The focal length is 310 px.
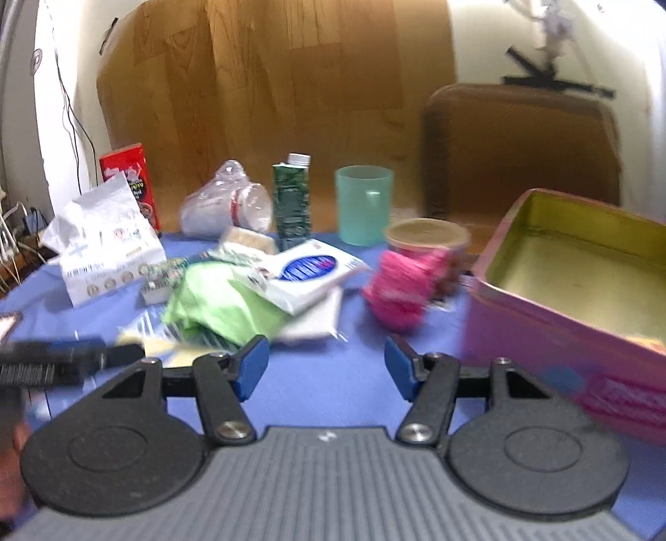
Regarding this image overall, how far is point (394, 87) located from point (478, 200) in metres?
0.217

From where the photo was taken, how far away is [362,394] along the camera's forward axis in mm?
189

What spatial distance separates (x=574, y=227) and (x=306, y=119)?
0.453 meters

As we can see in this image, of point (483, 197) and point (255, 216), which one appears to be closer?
point (483, 197)

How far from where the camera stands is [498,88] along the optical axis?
0.356m

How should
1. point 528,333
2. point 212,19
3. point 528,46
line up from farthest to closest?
1. point 212,19
2. point 528,46
3. point 528,333

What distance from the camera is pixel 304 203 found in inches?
16.15

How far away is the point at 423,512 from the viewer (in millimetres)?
35

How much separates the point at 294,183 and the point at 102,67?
0.638 meters

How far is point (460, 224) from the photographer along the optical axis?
0.438 metres

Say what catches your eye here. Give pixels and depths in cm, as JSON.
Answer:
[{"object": "large tissue pack", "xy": [106, 250], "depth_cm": 33.8}, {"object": "green carton", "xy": [291, 199], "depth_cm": 40.3}, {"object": "open pink tin box", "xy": [574, 270], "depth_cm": 27.6}, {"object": "white wipes packet", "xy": [303, 272], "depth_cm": 27.1}, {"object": "pink fluffy towel", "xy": [401, 284], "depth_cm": 21.9}, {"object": "teal mug", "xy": [364, 203], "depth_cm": 38.9}]

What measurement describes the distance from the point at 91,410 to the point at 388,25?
53.4 centimetres

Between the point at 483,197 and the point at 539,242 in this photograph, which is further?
the point at 483,197

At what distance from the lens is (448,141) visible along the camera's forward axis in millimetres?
404

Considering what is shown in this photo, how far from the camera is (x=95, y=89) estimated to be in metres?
0.528

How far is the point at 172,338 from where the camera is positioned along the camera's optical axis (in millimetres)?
256

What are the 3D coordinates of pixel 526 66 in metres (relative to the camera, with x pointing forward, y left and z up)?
(0.329, -0.316, 0.312)

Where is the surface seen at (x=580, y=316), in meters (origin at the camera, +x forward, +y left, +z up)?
(0.213, -0.239, -0.046)
